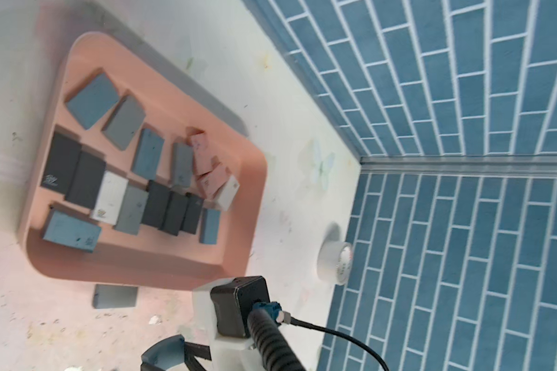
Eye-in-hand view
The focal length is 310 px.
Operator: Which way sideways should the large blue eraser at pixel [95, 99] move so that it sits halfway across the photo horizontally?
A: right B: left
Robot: A
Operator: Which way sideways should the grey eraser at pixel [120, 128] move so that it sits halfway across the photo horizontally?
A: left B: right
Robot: B
